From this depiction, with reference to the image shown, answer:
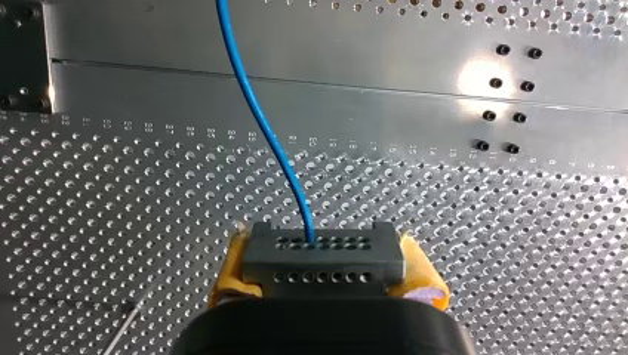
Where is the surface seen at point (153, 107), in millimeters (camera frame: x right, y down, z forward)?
(-155, -79, 428)

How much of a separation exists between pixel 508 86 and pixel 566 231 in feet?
0.56

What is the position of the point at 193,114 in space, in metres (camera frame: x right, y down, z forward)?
(-0.118, -0.073, 0.430)

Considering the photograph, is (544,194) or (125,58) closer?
(125,58)

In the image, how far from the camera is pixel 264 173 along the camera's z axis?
449 millimetres

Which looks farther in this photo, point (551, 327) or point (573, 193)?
point (551, 327)

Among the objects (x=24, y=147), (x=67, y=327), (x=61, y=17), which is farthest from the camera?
(x=67, y=327)

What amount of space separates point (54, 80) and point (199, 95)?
13.5 centimetres

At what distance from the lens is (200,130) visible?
43.5 cm

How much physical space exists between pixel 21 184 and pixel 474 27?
46.5 centimetres

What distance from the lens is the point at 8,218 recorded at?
461 mm

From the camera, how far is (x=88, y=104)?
16.78 inches

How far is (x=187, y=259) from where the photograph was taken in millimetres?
478

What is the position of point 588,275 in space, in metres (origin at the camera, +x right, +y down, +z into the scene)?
(0.297, 0.094, 0.488)

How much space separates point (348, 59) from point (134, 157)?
230 mm

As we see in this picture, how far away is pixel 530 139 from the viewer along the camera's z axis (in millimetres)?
440

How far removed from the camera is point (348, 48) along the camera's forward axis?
0.41 meters

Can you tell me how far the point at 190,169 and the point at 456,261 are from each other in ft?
0.97

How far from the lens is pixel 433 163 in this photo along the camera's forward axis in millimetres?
447

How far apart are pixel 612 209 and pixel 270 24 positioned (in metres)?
0.39

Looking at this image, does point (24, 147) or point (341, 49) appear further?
point (24, 147)

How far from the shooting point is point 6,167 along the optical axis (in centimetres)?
44.5

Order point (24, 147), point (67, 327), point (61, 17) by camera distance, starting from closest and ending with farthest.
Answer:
point (61, 17) → point (24, 147) → point (67, 327)
